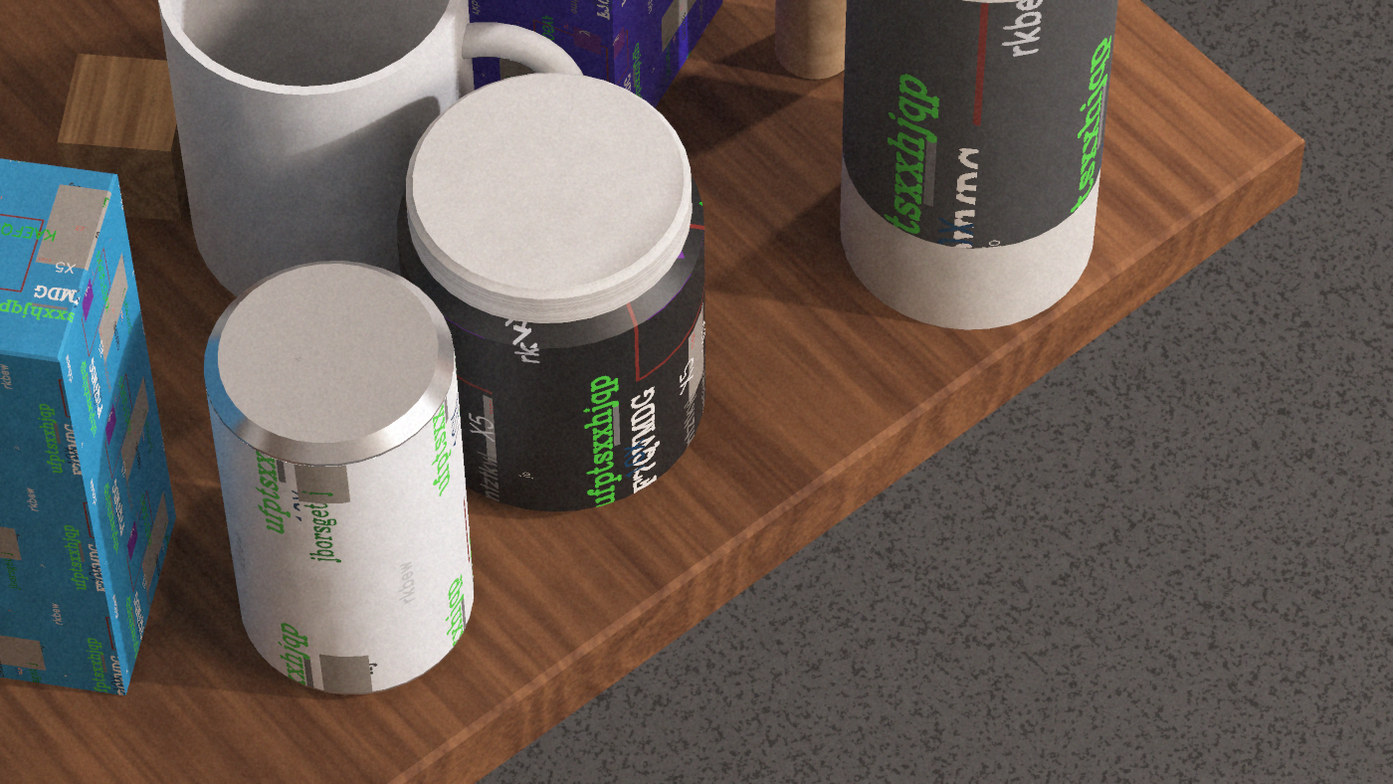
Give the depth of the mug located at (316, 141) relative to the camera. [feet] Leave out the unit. 4.4
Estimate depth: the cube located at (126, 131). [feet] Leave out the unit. 4.6
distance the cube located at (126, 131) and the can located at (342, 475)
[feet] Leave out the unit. 0.7
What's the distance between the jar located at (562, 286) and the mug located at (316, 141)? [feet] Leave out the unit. 0.3
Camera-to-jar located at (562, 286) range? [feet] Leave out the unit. 4.2
